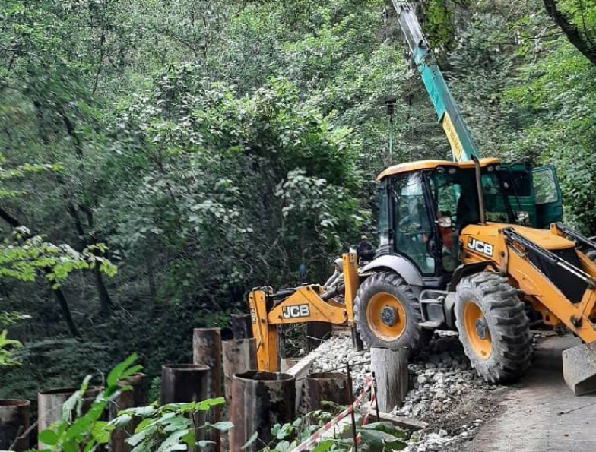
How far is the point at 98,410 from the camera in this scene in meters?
1.53

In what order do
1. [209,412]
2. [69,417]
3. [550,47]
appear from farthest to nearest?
[550,47]
[209,412]
[69,417]

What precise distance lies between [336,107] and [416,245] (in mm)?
11605

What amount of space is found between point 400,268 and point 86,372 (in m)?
6.27

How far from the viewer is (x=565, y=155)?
12.9m

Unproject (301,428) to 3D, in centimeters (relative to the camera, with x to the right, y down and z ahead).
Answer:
(2, 130, 413)

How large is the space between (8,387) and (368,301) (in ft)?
18.1

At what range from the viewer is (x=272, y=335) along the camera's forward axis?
31.3ft

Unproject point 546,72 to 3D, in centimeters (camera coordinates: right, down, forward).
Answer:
(588, -364, 1518)

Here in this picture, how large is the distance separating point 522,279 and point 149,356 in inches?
331

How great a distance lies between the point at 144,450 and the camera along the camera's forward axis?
2383 mm

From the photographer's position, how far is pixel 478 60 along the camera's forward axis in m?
22.2

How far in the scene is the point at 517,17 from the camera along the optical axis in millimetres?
20000

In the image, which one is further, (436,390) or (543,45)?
(543,45)

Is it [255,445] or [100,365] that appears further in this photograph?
[100,365]

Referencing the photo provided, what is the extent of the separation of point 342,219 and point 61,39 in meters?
6.55

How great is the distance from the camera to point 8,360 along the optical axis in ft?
22.8

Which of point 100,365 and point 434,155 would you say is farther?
point 434,155

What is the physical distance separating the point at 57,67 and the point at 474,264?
328 inches

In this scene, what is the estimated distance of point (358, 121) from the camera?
61.3 feet

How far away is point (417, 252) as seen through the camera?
26.0ft

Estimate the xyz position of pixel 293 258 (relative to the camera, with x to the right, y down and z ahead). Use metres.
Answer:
(-0.09, 0.72, 14.26)

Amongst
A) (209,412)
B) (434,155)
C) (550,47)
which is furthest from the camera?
(434,155)
